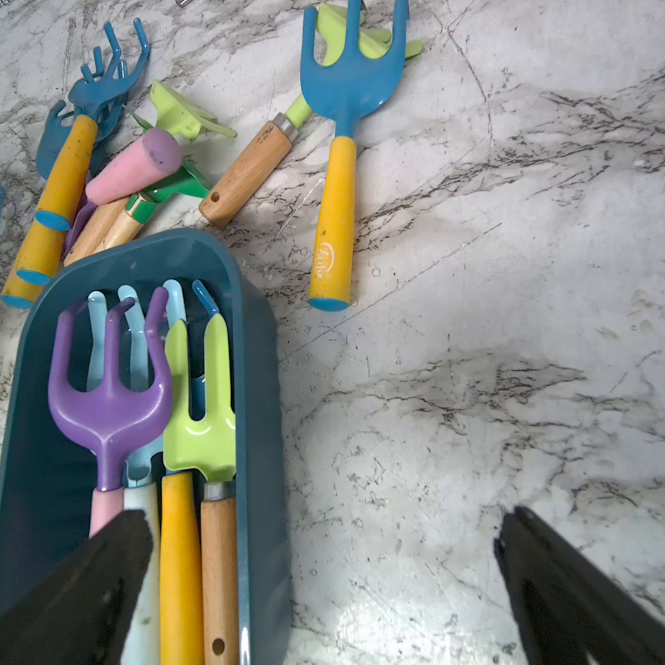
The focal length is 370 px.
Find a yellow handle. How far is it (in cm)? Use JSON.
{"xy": [332, 264], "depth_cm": 22.0}
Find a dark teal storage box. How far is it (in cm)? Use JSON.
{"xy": [47, 476], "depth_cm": 23.5}
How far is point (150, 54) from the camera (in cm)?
38.2
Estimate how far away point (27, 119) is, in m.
0.441
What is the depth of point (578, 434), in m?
0.180
